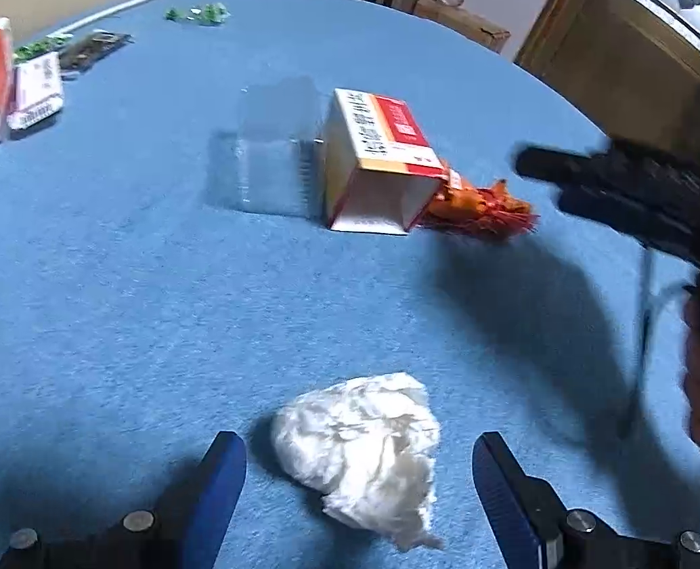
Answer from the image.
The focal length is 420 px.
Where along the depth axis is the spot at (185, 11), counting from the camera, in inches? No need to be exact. 16 inches
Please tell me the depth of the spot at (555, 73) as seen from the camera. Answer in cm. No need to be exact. 206 centimetres
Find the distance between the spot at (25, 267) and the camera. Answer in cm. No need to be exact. 16 centimetres
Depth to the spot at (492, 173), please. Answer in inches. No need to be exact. 12 inches
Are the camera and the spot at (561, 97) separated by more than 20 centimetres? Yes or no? yes
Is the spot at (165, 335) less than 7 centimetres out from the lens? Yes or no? no
